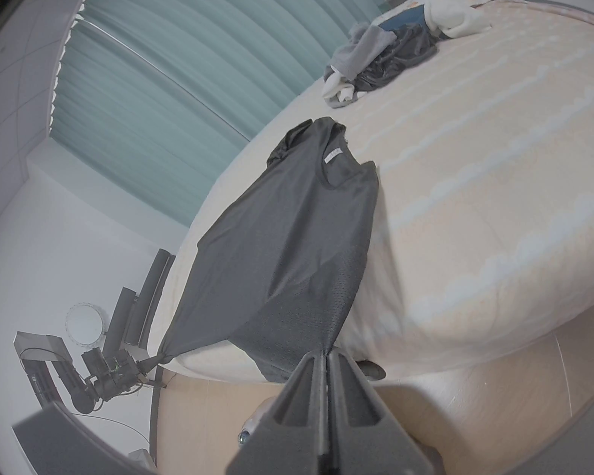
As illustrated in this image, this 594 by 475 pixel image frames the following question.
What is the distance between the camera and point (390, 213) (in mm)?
164

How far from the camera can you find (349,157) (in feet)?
0.84

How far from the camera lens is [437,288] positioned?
106 millimetres

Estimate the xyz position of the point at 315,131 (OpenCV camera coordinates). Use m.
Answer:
(0.036, -0.227, 0.390)

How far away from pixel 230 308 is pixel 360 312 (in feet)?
0.72

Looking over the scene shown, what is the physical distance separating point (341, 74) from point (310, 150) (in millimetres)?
192

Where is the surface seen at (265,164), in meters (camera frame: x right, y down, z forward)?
(-0.103, -0.234, 0.611)

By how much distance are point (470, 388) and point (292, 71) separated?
1980 mm

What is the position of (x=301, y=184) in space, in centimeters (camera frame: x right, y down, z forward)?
(0.7, -8.4, 30.9)

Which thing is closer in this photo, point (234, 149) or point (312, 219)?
point (312, 219)

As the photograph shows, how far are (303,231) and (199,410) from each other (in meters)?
1.57

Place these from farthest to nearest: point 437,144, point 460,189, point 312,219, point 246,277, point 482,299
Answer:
point 246,277 > point 312,219 > point 437,144 > point 460,189 > point 482,299

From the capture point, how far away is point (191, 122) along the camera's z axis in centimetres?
157.8

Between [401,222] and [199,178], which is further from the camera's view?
[199,178]

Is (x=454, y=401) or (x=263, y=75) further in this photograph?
(x=263, y=75)

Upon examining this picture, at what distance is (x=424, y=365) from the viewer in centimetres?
14.0

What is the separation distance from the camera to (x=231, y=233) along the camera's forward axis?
47.1cm

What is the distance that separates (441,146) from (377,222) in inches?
4.18

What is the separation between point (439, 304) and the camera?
105 millimetres

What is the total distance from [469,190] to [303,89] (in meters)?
1.71

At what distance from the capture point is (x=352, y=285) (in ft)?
0.41

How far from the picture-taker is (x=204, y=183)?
2111 mm

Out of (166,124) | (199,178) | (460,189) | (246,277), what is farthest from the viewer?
(199,178)
